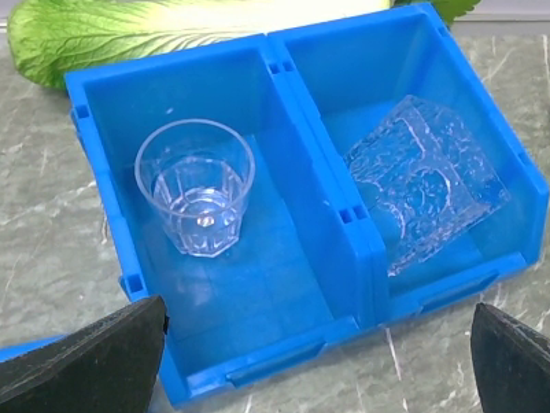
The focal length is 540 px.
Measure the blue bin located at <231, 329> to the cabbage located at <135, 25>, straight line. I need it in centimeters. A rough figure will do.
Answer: 27
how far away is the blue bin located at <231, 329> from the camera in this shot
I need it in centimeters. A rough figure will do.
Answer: 43
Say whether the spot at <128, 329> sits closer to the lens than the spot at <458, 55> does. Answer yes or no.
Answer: yes
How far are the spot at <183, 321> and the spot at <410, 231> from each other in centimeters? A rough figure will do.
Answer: 19
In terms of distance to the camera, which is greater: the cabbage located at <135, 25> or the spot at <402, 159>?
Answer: cabbage located at <135, 25>
